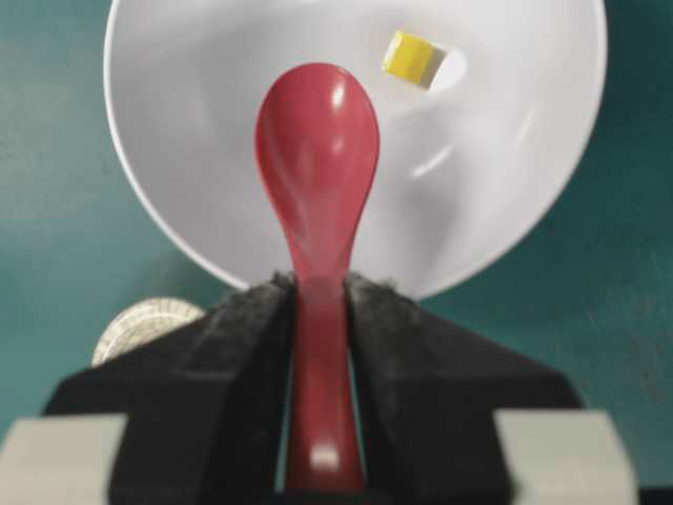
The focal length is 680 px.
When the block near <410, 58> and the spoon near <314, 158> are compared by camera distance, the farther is the block.
